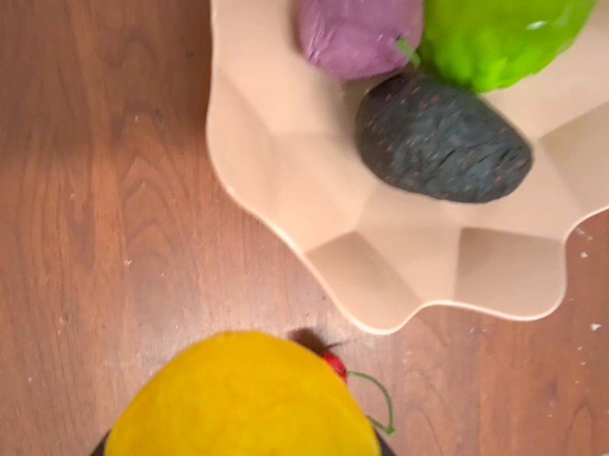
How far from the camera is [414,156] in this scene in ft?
0.635

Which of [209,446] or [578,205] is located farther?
[578,205]

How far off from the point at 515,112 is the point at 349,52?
0.128 m

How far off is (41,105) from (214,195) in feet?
0.328

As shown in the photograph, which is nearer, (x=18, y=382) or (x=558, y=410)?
(x=18, y=382)

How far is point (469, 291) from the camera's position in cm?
21.8

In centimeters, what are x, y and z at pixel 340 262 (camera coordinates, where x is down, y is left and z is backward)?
(1.6, -1.6, -19.7)

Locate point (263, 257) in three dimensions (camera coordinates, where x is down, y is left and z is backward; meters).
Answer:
(0.017, 0.026, -0.234)

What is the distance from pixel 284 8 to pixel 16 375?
0.231 m

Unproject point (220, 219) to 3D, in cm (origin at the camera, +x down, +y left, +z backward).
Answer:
(-0.5, 5.0, -22.2)

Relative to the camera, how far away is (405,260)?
0.726 ft

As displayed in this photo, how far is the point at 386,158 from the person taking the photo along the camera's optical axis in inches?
7.75

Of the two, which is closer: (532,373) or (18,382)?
(18,382)

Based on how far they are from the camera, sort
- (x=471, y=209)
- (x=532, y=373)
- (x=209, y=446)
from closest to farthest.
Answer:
(x=209, y=446) < (x=471, y=209) < (x=532, y=373)

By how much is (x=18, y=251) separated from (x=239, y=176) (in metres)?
0.132

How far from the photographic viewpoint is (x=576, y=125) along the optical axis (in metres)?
0.252

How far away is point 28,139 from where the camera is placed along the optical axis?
0.595 feet

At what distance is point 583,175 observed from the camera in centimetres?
24.1

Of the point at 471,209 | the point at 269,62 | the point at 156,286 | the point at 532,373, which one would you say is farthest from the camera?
the point at 532,373

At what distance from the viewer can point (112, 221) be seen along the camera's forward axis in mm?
202

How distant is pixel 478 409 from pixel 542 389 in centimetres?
5.5

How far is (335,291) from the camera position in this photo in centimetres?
18.1

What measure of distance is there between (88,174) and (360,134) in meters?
0.145
